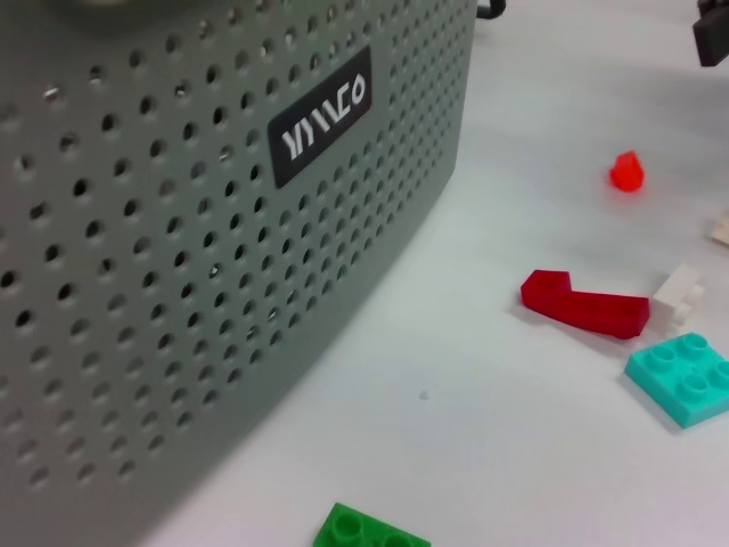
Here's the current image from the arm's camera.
### From the camera's point of view, is the point at (x=132, y=255) or the dark red block at pixel (x=583, y=305) farther away?
The dark red block at pixel (x=583, y=305)

### distance camera the point at (x=222, y=475)
No need to be exact.
Roughly 23 centimeters

### What's the z-distance of the point at (x=488, y=524) from the camera? No need to be exact.
Roughly 22 centimeters

### how far between the point at (x=357, y=474) and the dark red block at pixel (x=583, y=305)
No need to be exact.
Roughly 12 centimeters

### Let me check the distance from the point at (x=366, y=310) to the point at (x=222, y=475). No need to be exact.
Roughly 10 centimeters

### From the camera, how far is the point at (x=169, y=139)? No need to be exact.
Roughly 16 centimeters

### Please tell me the depth of the point at (x=366, y=310) as seen from the camera. No need to be exact.
Roughly 30 centimeters

